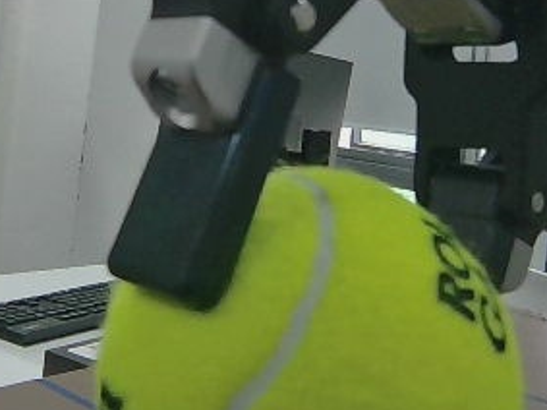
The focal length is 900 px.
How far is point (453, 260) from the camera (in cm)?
13.7
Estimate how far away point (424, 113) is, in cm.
20.3
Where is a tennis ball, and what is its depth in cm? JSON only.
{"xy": [339, 405], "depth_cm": 11.8}
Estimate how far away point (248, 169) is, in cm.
13.1
